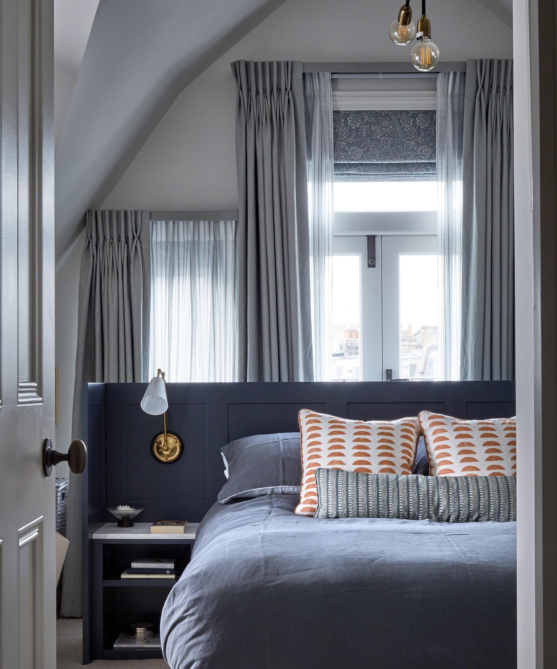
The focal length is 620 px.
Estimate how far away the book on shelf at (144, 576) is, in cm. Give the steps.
Opposite edges: (121, 574), (175, 574)
True span ≈ 24.5 cm
Span in the image = 175 - 121 = 54 px
Depth = focal length · true span / span in the image = 620 · 24.5 / 54 = 281.3 cm
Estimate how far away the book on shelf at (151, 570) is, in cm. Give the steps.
Opposite edges: (127, 570), (175, 571)
True span ≈ 22.1 cm
Span in the image = √((175 - 127)² + (571 - 570)²) = 48 px
Depth = focal length · true span / span in the image = 620 · 22.1 / 48 = 285.5 cm
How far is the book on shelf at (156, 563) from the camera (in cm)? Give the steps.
Opposite edges: (131, 563), (174, 563)
True span ≈ 20.1 cm
Span in the image = 174 - 131 = 43 px
Depth = focal length · true span / span in the image = 620 · 20.1 / 43 = 289.8 cm
